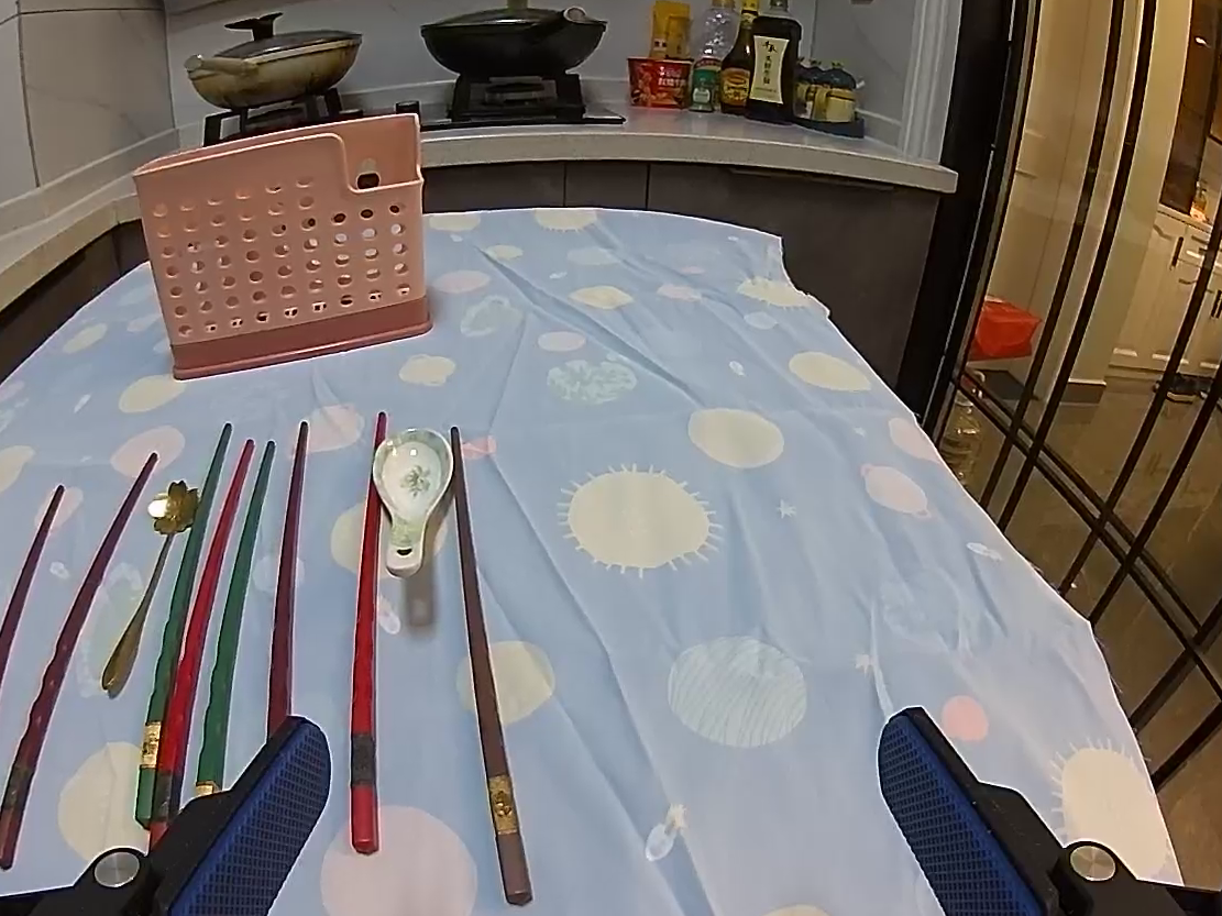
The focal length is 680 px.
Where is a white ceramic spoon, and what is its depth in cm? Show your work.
Position in the image: (411, 498)
Edges: (382, 504), (449, 504)
Apparent size = 449 - 382 = 67 px
Actual size: about 3.0 cm
Distance = focal length * actual size / apparent size = 680 * 3.0 / 67 = 30.4 cm
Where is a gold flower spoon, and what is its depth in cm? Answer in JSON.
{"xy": [173, 509], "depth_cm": 27.7}
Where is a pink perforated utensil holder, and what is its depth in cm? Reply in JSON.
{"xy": [284, 251], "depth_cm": 36.4}
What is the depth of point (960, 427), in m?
1.173
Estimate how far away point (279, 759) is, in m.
0.093
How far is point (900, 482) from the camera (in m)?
0.334
